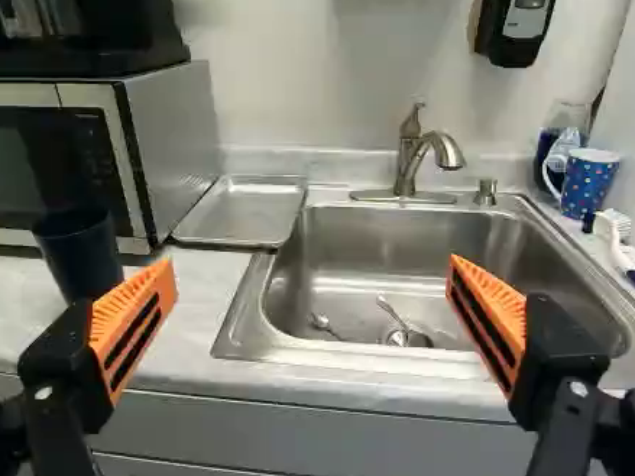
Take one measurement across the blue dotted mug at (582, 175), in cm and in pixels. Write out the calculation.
Real size ~ 10.7 cm
Endpoints: (567, 159), (604, 198)
Size in the image = sqrt((604 - 567)**2 + (198 - 159)**2) = 54 px
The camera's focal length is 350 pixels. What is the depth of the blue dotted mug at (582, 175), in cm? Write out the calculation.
Distance from the camera = focal length * real size / size in the image = 350 * 10.7 / 54 = 69.4 cm
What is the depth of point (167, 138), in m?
0.633
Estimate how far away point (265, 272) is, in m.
0.603
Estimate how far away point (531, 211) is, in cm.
79.2
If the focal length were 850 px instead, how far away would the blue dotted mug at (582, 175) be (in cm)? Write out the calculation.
Distance from the camera = focal length * real size / size in the image = 850 * 10.7 / 54 = 168.4 cm
